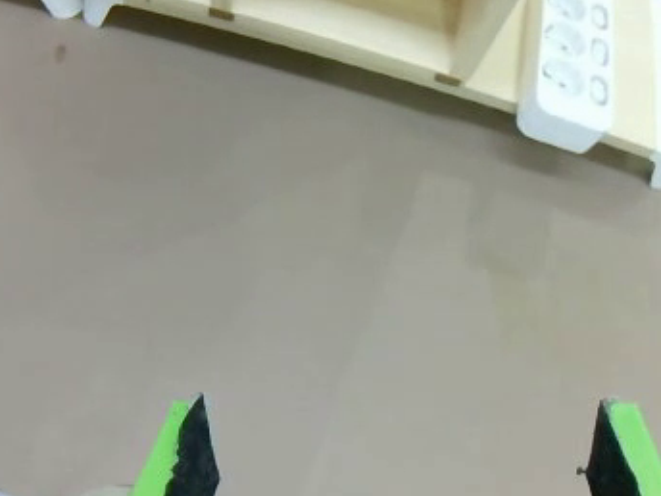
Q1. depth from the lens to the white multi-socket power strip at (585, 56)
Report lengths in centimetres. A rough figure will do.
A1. about 54cm

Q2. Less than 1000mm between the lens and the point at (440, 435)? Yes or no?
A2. yes

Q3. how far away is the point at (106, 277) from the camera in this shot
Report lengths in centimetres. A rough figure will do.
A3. about 51cm

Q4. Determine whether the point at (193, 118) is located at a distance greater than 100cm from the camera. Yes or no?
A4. no

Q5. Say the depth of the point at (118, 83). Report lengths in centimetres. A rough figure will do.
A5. about 57cm

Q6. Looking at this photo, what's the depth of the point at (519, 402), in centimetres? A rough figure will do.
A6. about 53cm

